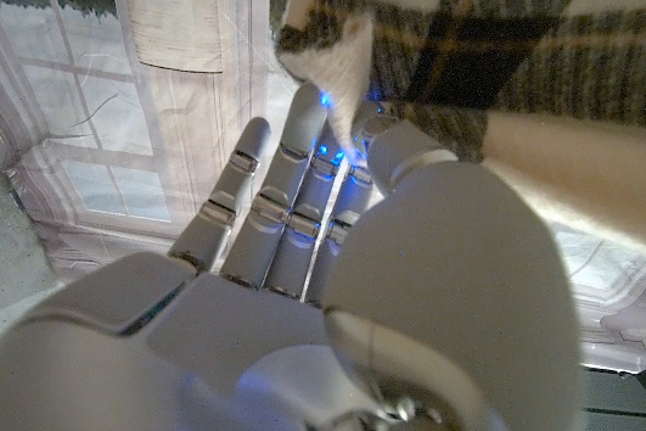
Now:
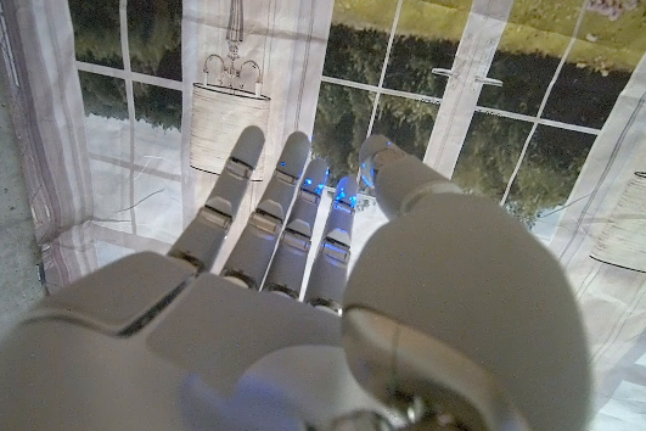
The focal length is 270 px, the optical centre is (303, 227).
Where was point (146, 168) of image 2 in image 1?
[91, 70]
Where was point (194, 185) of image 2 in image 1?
[149, 85]
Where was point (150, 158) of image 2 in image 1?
[91, 57]
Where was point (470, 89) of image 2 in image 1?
out of view
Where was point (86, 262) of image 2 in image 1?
[60, 184]
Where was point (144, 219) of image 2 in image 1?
[106, 131]
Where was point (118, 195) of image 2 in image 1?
[70, 106]
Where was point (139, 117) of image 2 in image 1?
[63, 3]
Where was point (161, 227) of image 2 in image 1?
[126, 138]
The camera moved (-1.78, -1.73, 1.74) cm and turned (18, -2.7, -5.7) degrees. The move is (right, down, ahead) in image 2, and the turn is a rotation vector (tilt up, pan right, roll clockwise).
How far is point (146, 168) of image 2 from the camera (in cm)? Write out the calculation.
In image 1: (91, 70)
Lens distortion: small, but non-square pixels can throw off triangulation
Estimated depth ≈ 43.6 cm
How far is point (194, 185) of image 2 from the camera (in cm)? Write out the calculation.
In image 1: (149, 85)
Lens distortion: small, but non-square pixels can throw off triangulation
Estimated depth ≈ 42.9 cm
